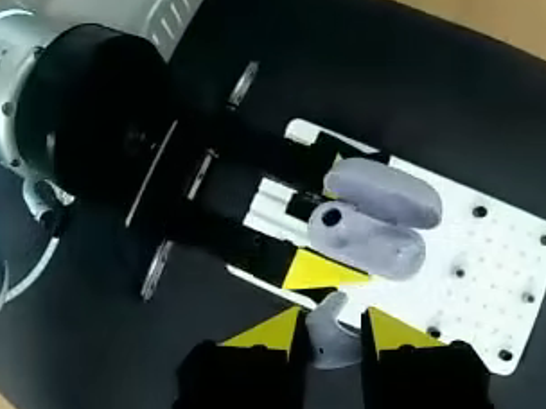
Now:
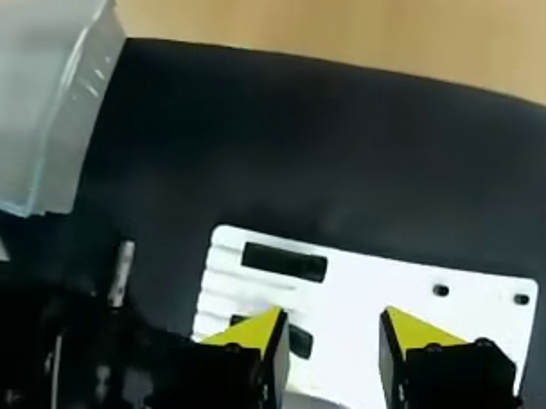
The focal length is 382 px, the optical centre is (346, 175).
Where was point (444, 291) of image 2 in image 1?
[482, 213]
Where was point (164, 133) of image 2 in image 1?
[256, 38]
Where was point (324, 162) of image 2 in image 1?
[395, 85]
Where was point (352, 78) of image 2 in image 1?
[430, 23]
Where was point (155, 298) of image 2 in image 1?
[218, 176]
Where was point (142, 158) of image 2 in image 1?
[232, 55]
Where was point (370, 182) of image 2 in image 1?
[433, 109]
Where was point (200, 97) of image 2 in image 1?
[294, 14]
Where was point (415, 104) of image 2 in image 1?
[480, 56]
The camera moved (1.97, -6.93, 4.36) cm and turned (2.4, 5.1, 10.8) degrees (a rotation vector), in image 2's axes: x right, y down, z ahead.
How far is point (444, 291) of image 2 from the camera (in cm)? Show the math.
In image 1: (482, 213)
Lens distortion: too large to triangulate
Estimated depth ≈ 30.2 cm
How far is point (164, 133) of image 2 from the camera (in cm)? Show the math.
In image 1: (256, 38)
Lens distortion: too large to triangulate
Estimated depth ≈ 33.9 cm
